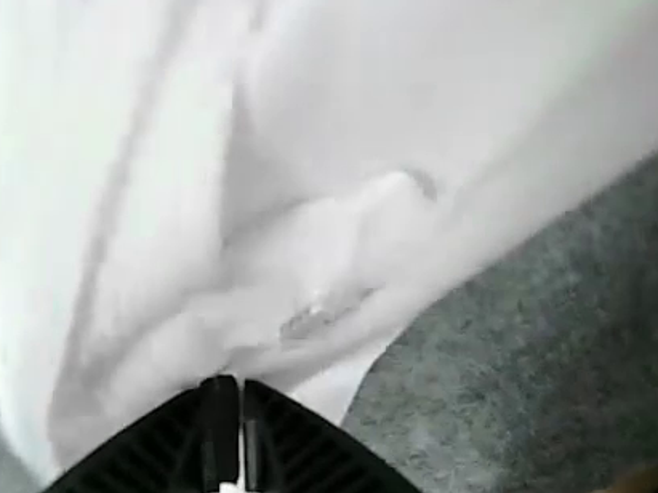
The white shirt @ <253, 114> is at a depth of 13.7 cm.
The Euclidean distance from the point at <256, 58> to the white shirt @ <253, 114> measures 1.0 cm.
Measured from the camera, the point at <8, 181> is 13.6 cm away.
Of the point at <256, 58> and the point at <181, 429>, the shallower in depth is the point at <181, 429>.
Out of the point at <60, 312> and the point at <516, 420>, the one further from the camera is the point at <516, 420>.
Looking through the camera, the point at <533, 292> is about 15.5 cm away.
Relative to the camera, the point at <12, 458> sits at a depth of 15.7 cm.
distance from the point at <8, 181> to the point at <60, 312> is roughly 2.7 cm
